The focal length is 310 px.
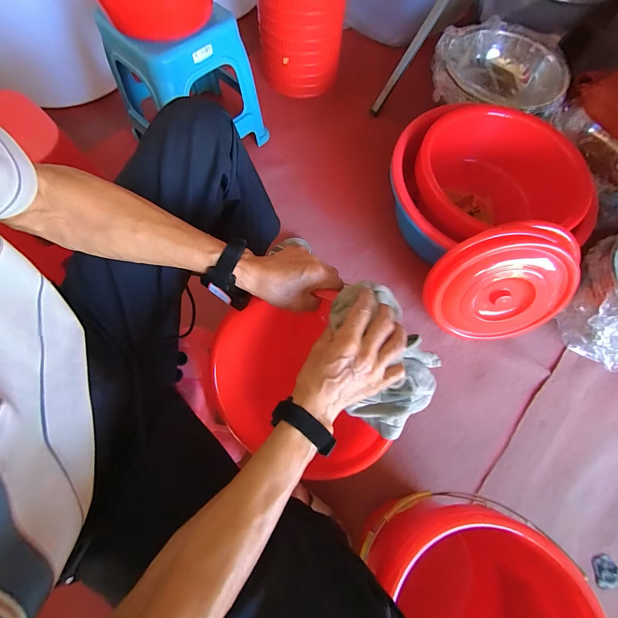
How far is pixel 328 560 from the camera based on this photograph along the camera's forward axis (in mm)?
317

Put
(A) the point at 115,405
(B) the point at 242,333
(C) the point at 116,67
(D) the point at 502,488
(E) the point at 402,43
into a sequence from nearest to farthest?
(A) the point at 115,405, (B) the point at 242,333, (D) the point at 502,488, (C) the point at 116,67, (E) the point at 402,43

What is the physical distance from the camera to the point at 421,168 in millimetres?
832

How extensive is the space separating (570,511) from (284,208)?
105.3cm

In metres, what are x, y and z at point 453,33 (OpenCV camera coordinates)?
(0.451, -0.863, 0.982)

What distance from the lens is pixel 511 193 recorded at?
95.1 centimetres

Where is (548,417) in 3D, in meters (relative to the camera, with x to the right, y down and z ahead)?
(0.585, 0.266, 0.768)

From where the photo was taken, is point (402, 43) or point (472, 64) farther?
point (402, 43)

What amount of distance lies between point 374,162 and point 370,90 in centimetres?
32.2

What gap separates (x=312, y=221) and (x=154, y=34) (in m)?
0.56

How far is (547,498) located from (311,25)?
1.41 m

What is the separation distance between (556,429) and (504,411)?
119 millimetres

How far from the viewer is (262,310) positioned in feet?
2.00

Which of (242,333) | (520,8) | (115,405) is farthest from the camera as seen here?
(520,8)

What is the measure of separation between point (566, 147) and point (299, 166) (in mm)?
745

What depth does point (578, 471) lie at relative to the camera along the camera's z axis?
0.74 metres

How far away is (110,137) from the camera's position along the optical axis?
104.4cm

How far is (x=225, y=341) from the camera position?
0.54 m

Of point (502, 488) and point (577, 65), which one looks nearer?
point (502, 488)

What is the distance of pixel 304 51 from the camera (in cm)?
100.4

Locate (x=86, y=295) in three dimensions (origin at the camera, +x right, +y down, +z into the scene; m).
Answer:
(-0.296, -0.017, 0.417)

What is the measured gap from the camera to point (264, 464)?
312 millimetres

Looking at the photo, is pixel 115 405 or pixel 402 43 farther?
pixel 402 43
